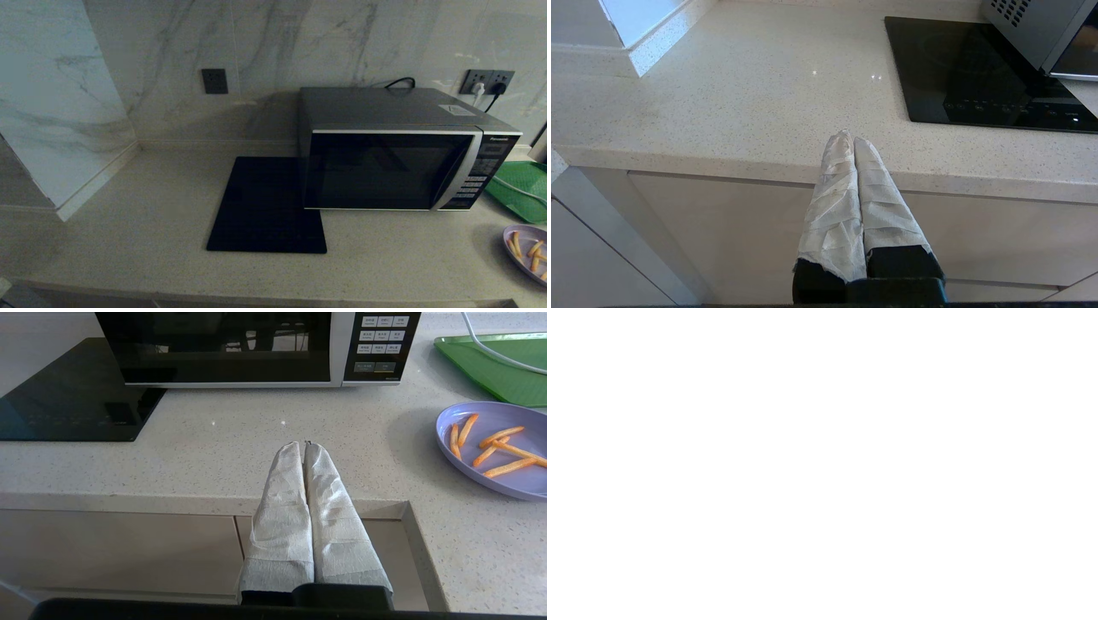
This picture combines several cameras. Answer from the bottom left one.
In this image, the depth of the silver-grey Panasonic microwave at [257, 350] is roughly 0.44 metres.
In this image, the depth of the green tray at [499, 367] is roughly 0.56 metres.
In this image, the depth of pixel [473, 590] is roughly 0.25 metres.
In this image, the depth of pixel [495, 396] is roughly 0.46 metres.
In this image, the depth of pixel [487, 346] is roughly 0.62 metres.
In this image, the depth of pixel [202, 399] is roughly 0.49 metres.
